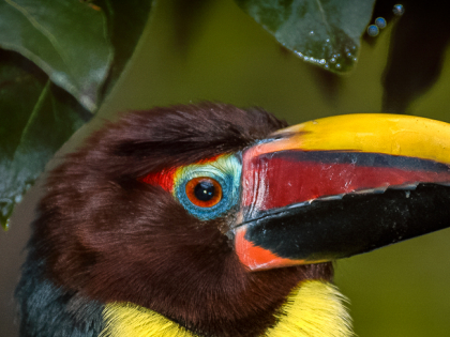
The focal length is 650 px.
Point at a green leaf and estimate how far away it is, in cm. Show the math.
Pixel: (17, 127)
Endpoints: (4, 228), (24, 61)
Apparent span = sqrt((24 - 4)^2 + (228 - 61)^2) = 168 px
True span: about 4.2 cm
Distance = focal length * true span / apparent span = 650 * 4.2 / 168 = 16.2 cm
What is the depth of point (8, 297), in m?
0.17
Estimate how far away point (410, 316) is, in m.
0.17
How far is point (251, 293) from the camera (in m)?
0.16
